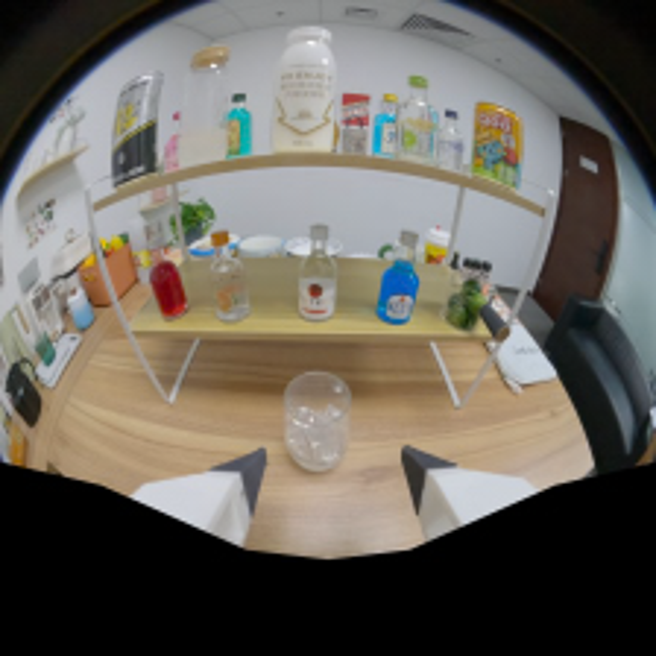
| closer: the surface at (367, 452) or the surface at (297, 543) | The surface at (297, 543). |
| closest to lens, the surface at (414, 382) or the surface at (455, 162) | The surface at (455, 162). |
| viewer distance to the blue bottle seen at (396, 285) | 25 centimetres. |
